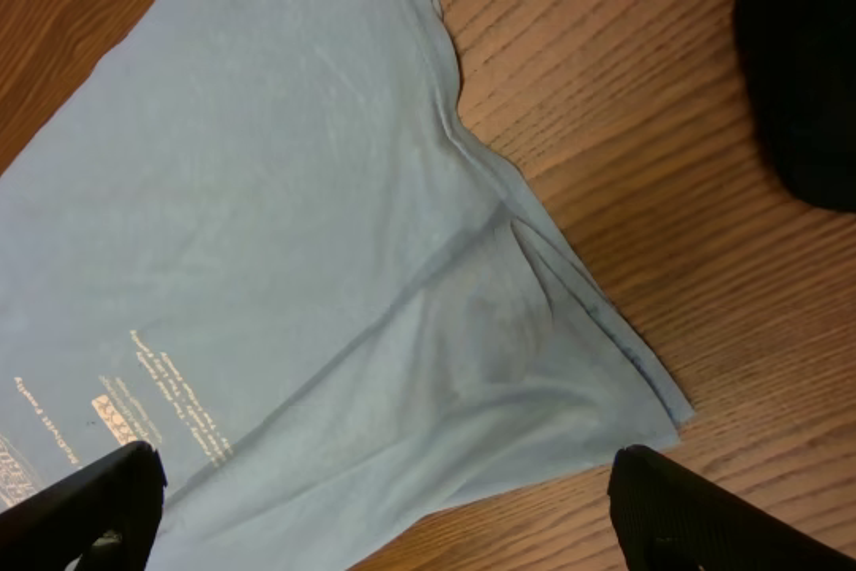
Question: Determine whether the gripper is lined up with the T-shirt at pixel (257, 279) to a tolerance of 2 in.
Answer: Nope

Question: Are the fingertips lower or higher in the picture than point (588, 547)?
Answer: Higher

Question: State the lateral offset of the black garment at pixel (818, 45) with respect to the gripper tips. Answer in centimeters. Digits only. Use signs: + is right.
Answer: 14.3

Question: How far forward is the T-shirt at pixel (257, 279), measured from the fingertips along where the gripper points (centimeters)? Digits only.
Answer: 19.7

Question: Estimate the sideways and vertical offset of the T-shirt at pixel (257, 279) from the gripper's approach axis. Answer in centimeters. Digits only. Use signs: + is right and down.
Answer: -7.5, 5.0

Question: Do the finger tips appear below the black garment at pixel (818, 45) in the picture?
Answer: Yep

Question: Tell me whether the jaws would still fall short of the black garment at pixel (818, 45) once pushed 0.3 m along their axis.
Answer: Nope

